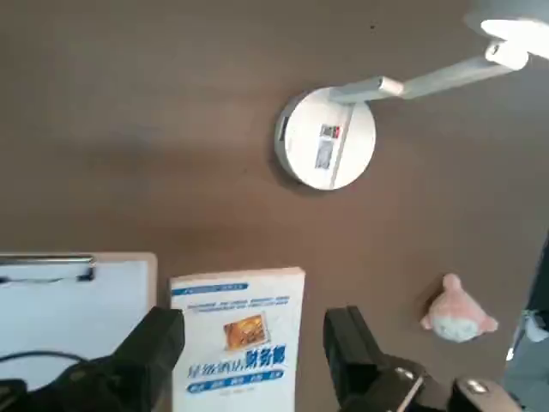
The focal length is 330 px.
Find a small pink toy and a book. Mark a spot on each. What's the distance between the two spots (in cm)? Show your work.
Small pink toy: pixel (458, 314), depth ≈ 49.7 cm
Book: pixel (240, 330), depth ≈ 43.1 cm
Gap in the image plane ≈ 32.1 cm
Depth gap = 49.7 - 43.1 = 6.6 cm
Distance = sqrt(gap in the image plane^2 + depth gap^2) = sqrt(32.1^2 + 6.6^2) = 32.8 cm
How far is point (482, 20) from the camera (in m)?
0.180
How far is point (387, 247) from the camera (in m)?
0.494
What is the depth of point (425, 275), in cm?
53.5
